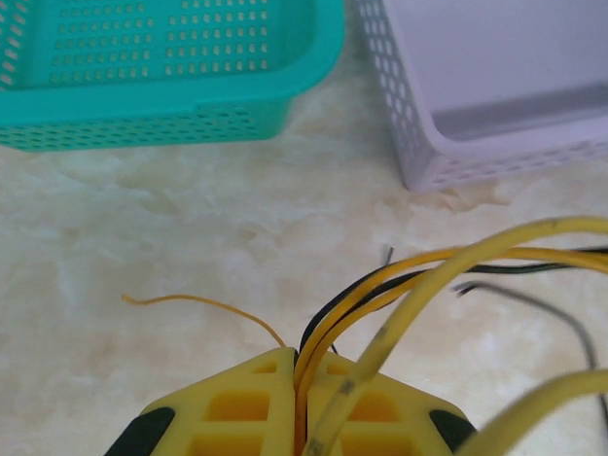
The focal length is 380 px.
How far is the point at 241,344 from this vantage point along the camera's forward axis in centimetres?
23.1

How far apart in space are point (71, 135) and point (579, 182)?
1.056 feet

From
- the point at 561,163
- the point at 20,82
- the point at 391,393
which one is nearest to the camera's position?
the point at 391,393

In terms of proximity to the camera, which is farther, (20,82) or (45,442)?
(20,82)

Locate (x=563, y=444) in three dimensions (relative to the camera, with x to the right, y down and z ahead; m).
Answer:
(0.141, 0.118, 0.208)

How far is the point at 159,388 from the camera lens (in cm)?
22.6

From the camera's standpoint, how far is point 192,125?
8.76 inches

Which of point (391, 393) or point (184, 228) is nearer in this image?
point (391, 393)

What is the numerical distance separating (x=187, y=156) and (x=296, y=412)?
230 mm

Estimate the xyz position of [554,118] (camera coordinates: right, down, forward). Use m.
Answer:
(0.170, -0.074, 0.259)

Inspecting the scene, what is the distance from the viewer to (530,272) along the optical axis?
0.233 meters

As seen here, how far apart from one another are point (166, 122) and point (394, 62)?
131mm

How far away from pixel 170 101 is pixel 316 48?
2.54 inches

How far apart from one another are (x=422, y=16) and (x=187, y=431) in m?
0.314

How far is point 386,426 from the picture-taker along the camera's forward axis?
0.197ft

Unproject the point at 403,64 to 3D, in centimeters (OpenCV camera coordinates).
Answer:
(4.8, -7.9, 18.6)

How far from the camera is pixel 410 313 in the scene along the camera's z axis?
66 mm

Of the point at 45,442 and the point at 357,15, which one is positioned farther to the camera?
the point at 357,15

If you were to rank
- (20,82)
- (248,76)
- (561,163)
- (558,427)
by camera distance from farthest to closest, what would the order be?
(20,82) → (561,163) → (558,427) → (248,76)

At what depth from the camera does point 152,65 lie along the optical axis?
0.286 metres

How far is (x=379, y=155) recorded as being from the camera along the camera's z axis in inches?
10.21

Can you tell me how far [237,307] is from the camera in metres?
0.237

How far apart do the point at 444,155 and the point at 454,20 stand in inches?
6.78
